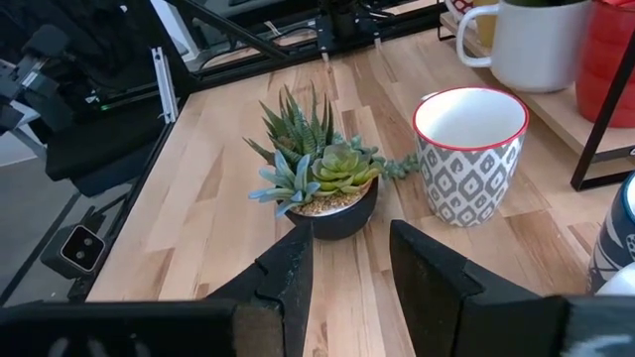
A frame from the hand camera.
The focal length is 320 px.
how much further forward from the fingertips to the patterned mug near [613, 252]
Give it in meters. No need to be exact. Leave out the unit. 0.06
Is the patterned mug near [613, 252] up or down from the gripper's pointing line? down
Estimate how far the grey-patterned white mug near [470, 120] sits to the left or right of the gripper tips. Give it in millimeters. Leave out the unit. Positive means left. -121
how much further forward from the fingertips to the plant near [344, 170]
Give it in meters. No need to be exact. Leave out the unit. 0.17
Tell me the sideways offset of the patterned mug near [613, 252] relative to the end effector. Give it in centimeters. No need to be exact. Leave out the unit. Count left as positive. -15
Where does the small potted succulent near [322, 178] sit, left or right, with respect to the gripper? left
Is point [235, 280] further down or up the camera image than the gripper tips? Down.
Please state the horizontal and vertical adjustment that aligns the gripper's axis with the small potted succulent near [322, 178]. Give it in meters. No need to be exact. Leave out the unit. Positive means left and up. [0.01, -0.04]
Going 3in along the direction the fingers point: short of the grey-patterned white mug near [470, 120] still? Yep.
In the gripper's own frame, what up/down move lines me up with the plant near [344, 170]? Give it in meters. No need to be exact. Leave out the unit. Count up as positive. -0.04
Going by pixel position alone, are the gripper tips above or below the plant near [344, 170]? Below.
